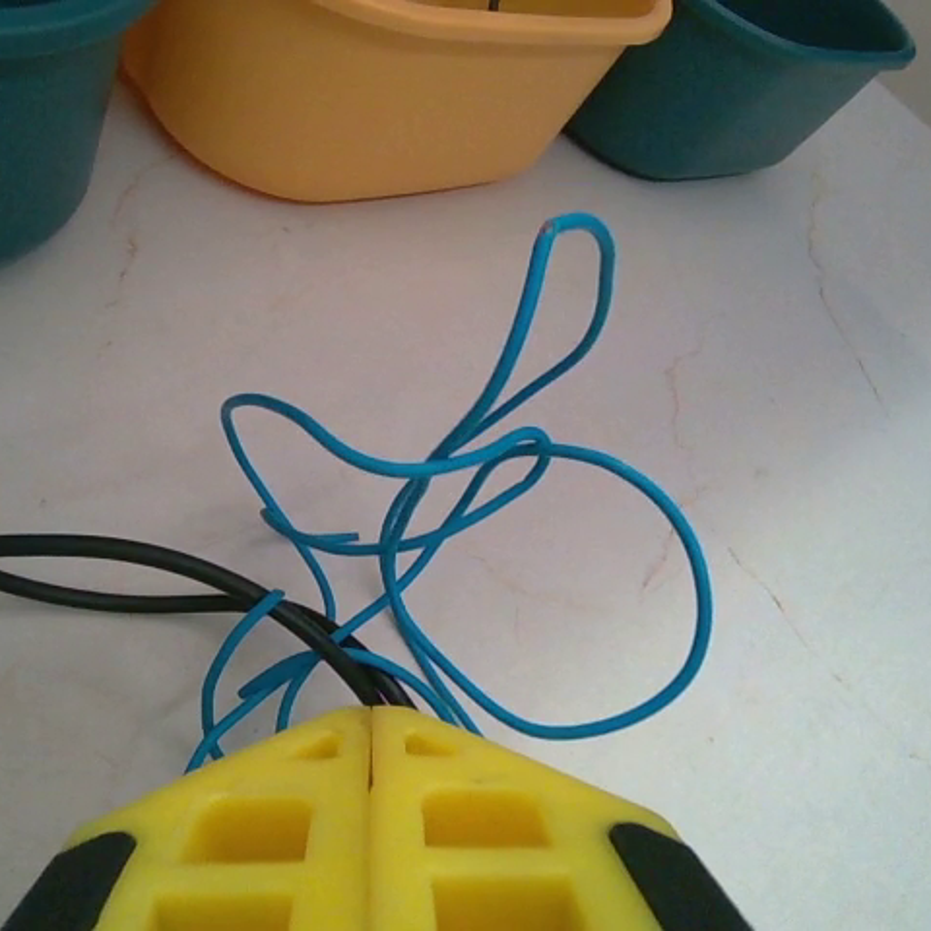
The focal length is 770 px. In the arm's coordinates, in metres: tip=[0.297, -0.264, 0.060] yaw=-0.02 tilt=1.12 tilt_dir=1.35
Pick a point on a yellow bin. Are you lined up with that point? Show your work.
Yellow bin: pixel (301, 97)
Spot straight below the gripper: (272, 819)
Error right in the image ≈ -0.015 m, after correcting for the viewing angle (in raw pixels, the point is right of the landing spot)
Error up in the image ≈ 0.144 m
Image right, in the arm's axes = (cos(yaw), sin(yaw)) = (cos(-0.02), sin(-0.02)) = (1.000, -0.020)
Image up, in the arm's axes = (-sin(yaw), cos(yaw)) = (0.020, 1.000)
Move = error right × image right + error up × image up = -0.015 × (1.000, -0.020) + 0.144 × (0.020, 1.000) = (-0.012, 0.144) m
Goal = tip + move = (0.297, -0.264) + (-0.012, 0.144) = (0.285, -0.120) m
Distance to move = √((-0.012)² + 0.144²) = 0.144 m
Lined up (within 0.02 m)? 0.144 ≥ 0.02, so no
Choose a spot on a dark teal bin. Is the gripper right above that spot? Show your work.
Dark teal bin: pixel (743, 76)
Spot straight below the gripper: (272, 819)
Error right in the image ≈ 0.129 m
Error up in the image ≈ 0.223 m
Image right, in the arm's axes = (cos(yaw), sin(yaw)) = (cos(-0.02), sin(-0.02)) = (1.000, -0.020)
Image up, in the arm's axes = (-sin(yaw), cos(yaw)) = (0.020, 1.000)
Move = error right × image right + error up × image up = 0.129 × (1.000, -0.020) + 0.223 × (0.020, 1.000) = (0.133, 0.220) m
Goal = tip + move = (0.297, -0.264) + (0.133, 0.220) = (0.430, -0.044) m
Distance to move = √(0.133² + 0.220²) = 0.257 m
Lined up (within 0.02 m)? 0.257 ≥ 0.02, so no
